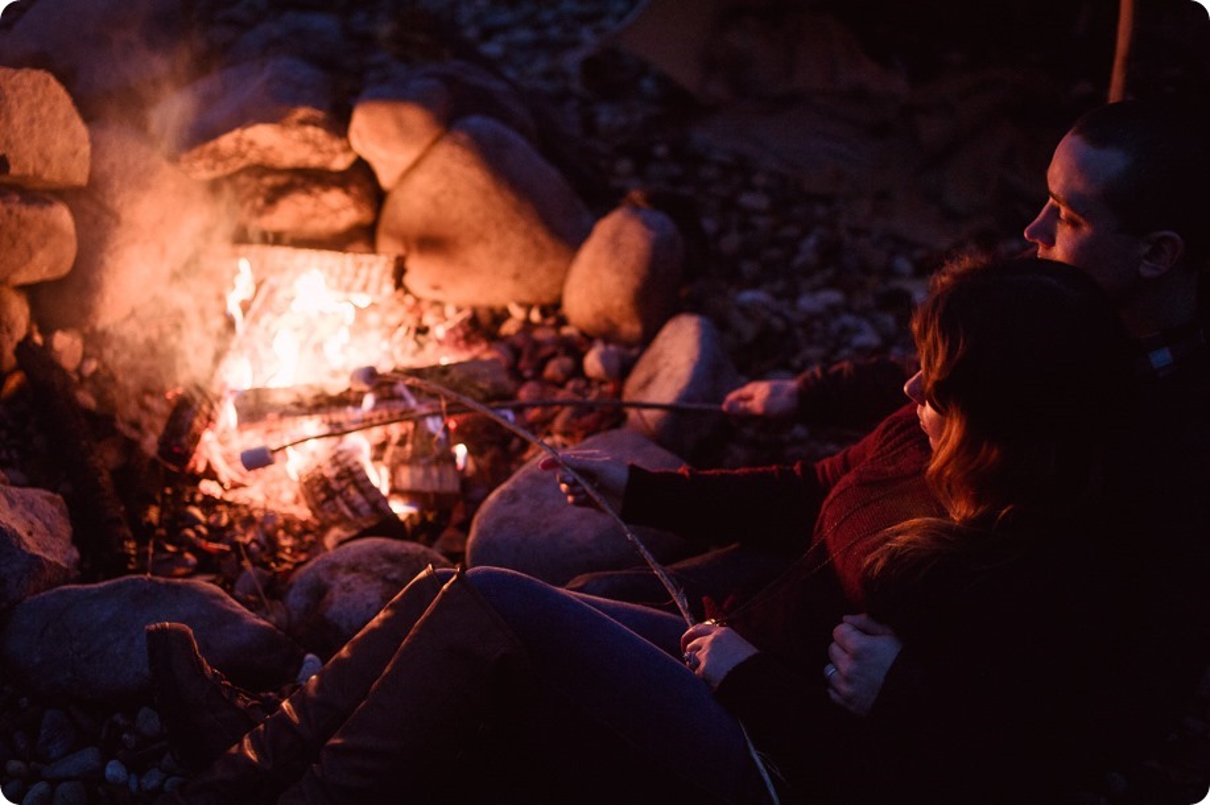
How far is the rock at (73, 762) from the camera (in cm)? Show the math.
Edges: (41, 775), (103, 759)
Actual size ~ 19.6 cm
Apparent size = sqrt((103 - 41)**2 + (775 - 759)**2) = 64 px
Focal length ~ 860 px
Depth = focal length * actual size / apparent size = 860 * 19.6 / 64 = 263.4 cm
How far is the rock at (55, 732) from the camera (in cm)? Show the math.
Edges: (54, 708), (54, 761)
Actual size ~ 16.7 cm
Apparent size = 761 - 708 = 53 px
Depth = focal length * actual size / apparent size = 860 * 16.7 / 53 = 271.0 cm
